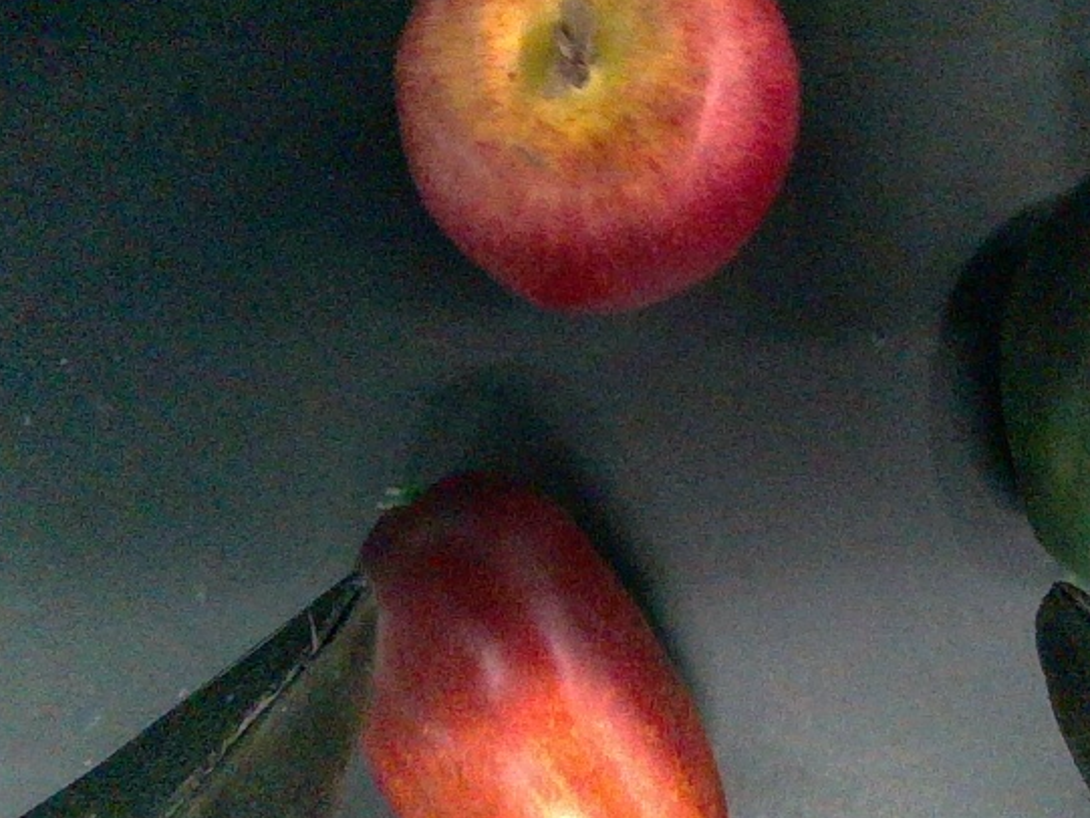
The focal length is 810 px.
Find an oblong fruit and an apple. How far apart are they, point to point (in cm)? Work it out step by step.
Oblong fruit: at (540, 720), depth ~ 14.9 cm
Apple: at (599, 111), depth ~ 13.2 cm
Gap in the image plane ~ 10.7 cm
Depth gap = 14.9 - 13.2 = 1.7 cm
Distance = sqrt(gap in the image plane**2 + depth gap**2) = sqrt(10.7**2 + 1.7**2) = 10.8 cm
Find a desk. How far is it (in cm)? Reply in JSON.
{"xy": [176, 335], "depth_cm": 20.1}
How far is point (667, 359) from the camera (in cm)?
19.8
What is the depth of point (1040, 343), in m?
0.164
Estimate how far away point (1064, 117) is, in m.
0.194
